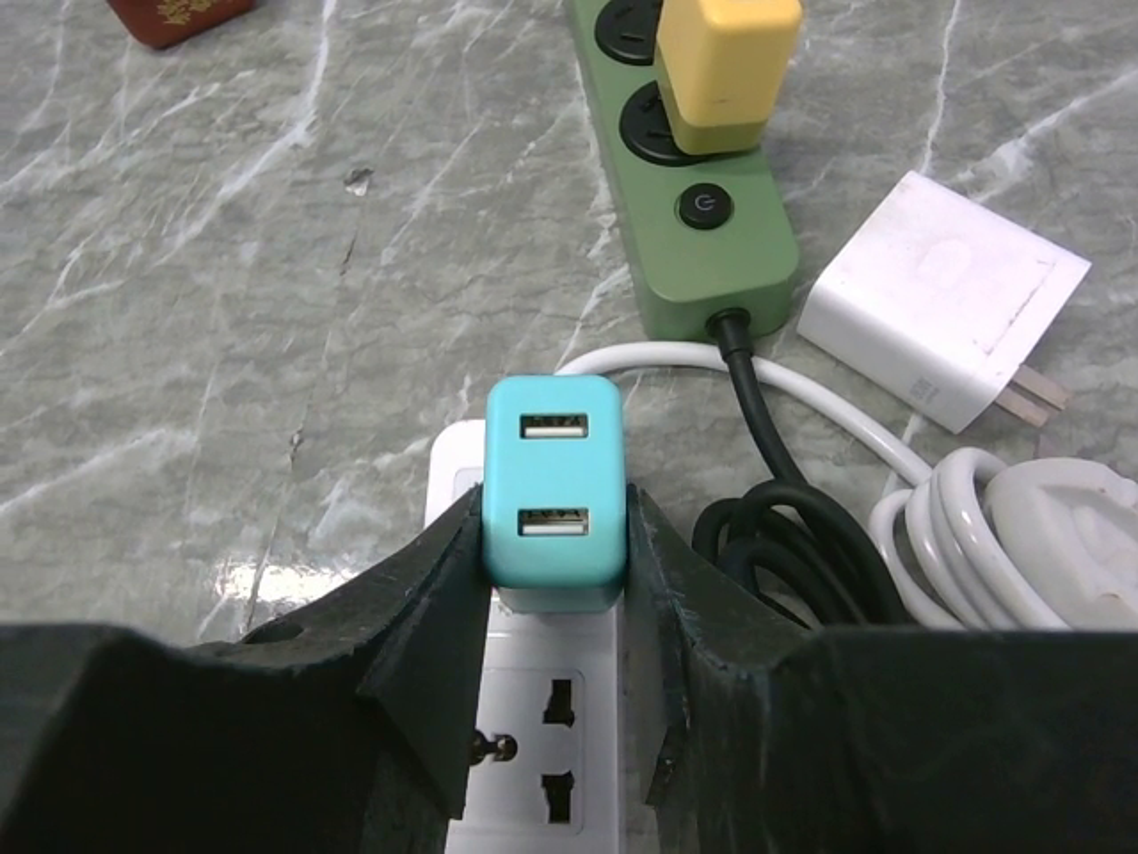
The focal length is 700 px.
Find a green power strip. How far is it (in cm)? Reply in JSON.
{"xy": [685, 178], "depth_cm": 21.5}
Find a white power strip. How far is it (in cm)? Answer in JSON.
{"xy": [543, 783], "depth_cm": 15.5}
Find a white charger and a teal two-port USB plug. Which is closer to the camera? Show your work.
White charger: at (941, 299), depth ≈ 18.7 cm
Teal two-port USB plug: at (553, 467), depth ≈ 13.0 cm
Depths: 13.0 < 18.7
Closer to the camera: teal two-port USB plug
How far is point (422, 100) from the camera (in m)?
0.28
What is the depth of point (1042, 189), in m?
0.23
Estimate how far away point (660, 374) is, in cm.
22.1
